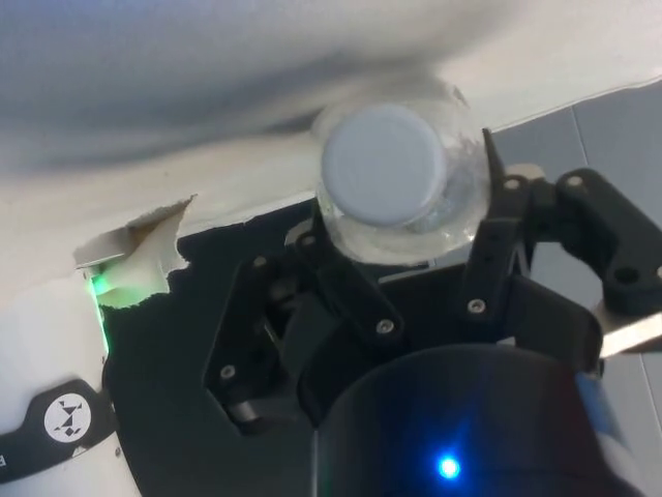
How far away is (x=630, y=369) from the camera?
119.6 cm

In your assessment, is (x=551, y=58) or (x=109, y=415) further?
(x=109, y=415)

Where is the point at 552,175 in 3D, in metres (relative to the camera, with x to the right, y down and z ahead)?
(0.428, -0.162, 1.231)

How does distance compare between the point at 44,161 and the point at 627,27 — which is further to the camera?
the point at 627,27

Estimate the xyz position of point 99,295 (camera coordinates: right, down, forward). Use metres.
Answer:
(-0.219, 0.034, 0.596)

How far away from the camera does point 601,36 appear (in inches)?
10.00

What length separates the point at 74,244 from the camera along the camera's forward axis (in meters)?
0.414

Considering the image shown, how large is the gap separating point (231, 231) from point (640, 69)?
65.0cm

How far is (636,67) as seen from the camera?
1.474 feet

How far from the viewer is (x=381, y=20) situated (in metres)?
0.136

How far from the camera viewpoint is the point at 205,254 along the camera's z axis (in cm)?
97.9

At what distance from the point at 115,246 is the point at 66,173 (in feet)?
1.083

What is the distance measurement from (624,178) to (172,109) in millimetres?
1192

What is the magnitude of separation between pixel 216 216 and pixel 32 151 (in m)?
0.540

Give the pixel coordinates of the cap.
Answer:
(384,163)

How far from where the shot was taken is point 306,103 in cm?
20.2

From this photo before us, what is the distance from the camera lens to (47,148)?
0.164 metres

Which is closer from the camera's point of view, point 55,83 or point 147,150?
point 55,83
